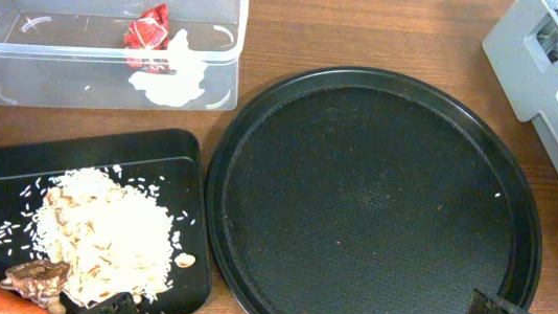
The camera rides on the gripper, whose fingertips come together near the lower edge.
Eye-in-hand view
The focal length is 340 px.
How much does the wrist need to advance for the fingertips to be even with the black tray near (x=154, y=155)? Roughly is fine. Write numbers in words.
Twenty-seven centimetres

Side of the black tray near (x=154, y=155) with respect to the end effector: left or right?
Left

